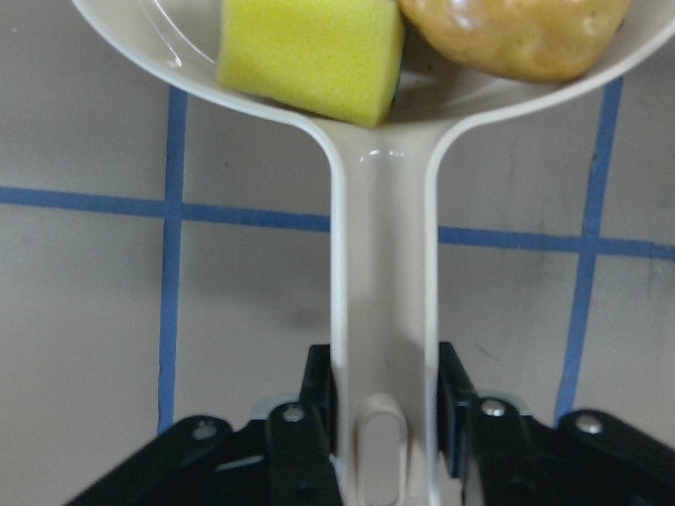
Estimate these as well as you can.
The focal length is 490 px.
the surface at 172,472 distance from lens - 9.1 cm
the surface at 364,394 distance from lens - 14.9 cm
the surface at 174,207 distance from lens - 27.7 cm
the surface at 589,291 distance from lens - 28.5 cm
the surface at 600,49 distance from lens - 15.0 cm
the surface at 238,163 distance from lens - 27.4 cm
